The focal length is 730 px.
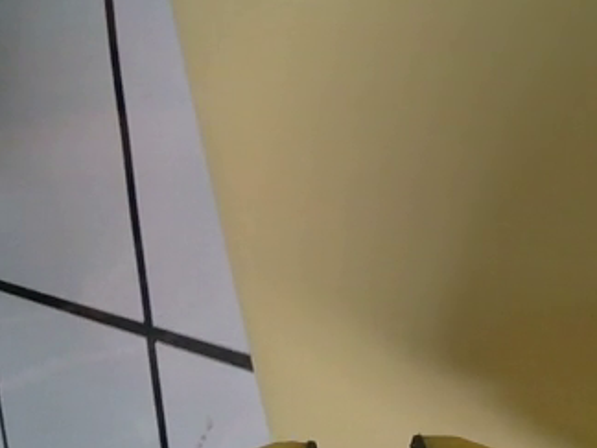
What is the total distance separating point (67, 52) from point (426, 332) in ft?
0.384

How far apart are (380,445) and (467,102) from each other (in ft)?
0.213

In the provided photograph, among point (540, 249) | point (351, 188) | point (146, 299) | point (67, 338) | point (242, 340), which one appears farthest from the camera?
point (67, 338)

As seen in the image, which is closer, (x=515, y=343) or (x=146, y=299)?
(x=515, y=343)

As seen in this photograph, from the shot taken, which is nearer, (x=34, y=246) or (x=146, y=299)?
(x=146, y=299)

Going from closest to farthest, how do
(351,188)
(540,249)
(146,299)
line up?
(540,249) < (351,188) < (146,299)

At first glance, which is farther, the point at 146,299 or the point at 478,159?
the point at 146,299

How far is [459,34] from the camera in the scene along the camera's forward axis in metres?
0.104

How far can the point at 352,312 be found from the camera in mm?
131

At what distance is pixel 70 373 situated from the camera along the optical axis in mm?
216

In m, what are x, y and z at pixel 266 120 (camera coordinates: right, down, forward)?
(-0.006, -0.019, 0.137)

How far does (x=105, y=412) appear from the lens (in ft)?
0.673

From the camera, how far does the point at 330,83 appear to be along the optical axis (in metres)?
0.124

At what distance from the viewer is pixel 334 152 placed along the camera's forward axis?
126mm

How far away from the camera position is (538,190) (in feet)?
0.329

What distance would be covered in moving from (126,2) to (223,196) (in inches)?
1.95

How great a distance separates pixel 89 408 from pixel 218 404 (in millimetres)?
63

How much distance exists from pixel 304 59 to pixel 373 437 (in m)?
0.069

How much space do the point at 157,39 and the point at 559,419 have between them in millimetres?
108

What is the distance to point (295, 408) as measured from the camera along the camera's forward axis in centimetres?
14.8

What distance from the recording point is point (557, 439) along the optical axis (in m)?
0.106

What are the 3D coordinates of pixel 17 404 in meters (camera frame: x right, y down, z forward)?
(-0.093, 0.060, 0.250)

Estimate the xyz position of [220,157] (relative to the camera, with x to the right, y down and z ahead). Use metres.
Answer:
(-0.016, -0.013, 0.148)
